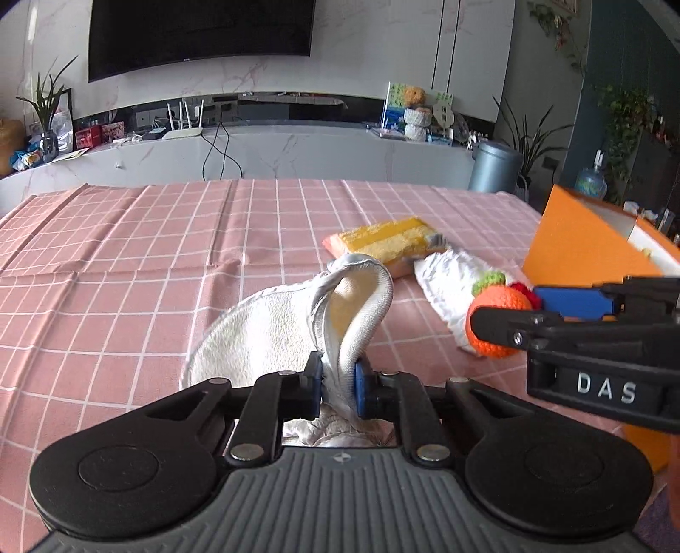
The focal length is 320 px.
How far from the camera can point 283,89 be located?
1.384m

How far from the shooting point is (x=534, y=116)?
1623mm

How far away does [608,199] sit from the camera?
188.3 centimetres

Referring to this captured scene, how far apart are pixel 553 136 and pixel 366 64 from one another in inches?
57.13

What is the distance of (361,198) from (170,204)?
11.40 inches

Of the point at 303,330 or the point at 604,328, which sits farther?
the point at 303,330

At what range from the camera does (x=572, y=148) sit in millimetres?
1776

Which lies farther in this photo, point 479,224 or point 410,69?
point 410,69

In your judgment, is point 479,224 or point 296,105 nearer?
point 479,224

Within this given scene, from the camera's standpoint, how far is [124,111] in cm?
123.6

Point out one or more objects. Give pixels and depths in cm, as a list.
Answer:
- white terry cloth (272, 327): 16.3 cm
- pink checked tablecloth (148, 255): 30.1 cm

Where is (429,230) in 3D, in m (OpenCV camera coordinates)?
(0.087, -0.056, 0.308)

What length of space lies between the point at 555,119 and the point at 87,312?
255.1 cm

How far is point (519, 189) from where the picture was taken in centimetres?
155.8

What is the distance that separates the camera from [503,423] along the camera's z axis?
2.41 inches

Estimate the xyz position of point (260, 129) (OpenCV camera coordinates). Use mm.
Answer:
(-391, -741, 1342)

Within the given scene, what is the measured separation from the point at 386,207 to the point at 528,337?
370 millimetres

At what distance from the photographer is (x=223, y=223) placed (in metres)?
0.367
